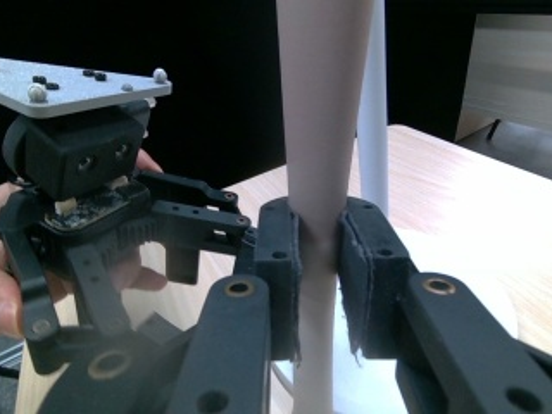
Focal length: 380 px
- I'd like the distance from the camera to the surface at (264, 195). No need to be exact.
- Approximately 21 inches.
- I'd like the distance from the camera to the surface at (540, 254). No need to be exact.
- Approximately 14 inches.
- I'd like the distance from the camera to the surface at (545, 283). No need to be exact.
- Approximately 13 inches.
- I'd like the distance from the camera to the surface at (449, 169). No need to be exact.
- Approximately 20 inches.
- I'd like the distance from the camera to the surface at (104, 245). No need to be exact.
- Approximately 7 inches.
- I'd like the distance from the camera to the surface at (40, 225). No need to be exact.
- Approximately 6 inches.
